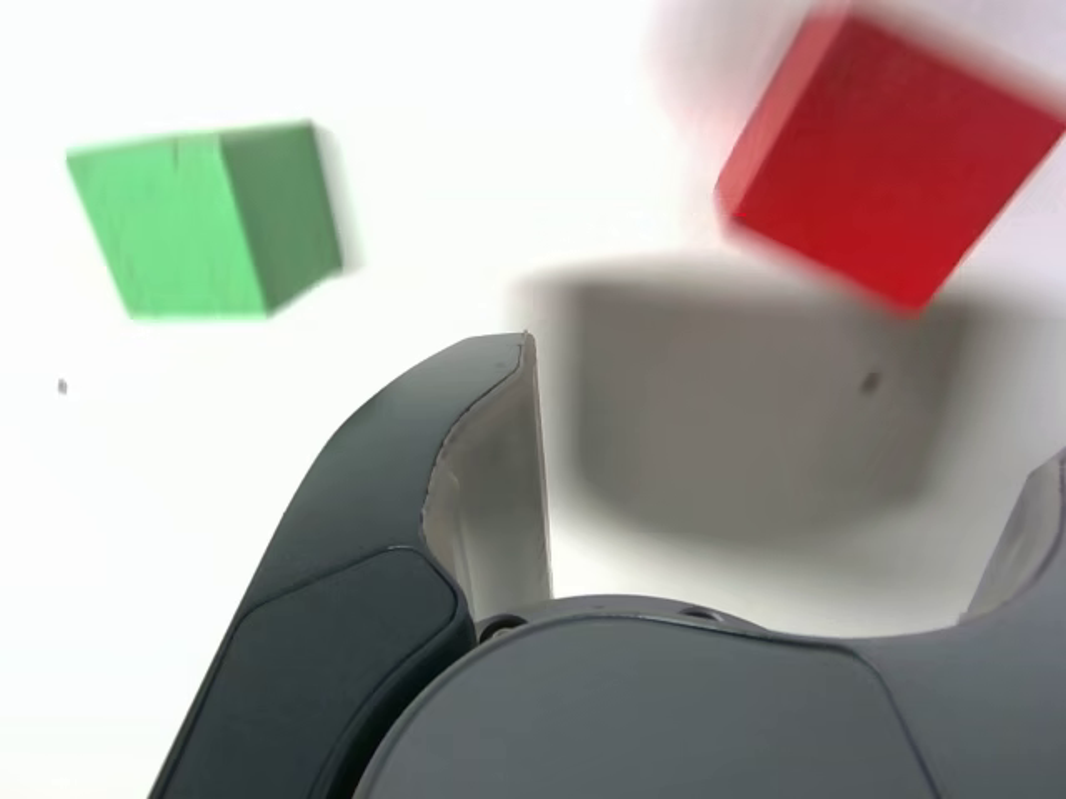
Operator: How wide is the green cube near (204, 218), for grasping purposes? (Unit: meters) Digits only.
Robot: 0.05
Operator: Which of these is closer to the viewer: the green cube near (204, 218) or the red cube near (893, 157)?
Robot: red cube
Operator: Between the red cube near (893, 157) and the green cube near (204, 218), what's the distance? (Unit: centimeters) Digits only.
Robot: 14
